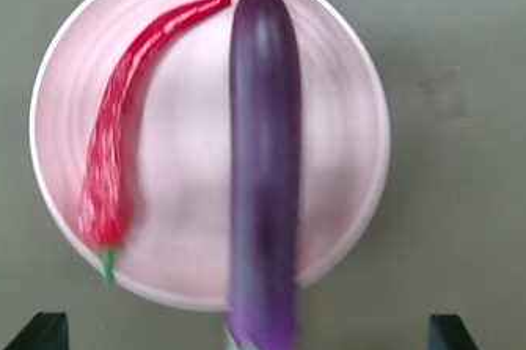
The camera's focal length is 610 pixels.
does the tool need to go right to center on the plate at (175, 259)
No.
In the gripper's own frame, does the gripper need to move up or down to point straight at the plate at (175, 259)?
down
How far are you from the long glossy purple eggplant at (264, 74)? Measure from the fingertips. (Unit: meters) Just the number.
0.101
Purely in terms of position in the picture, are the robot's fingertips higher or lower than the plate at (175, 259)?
Lower.
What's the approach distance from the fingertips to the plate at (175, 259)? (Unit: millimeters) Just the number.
193
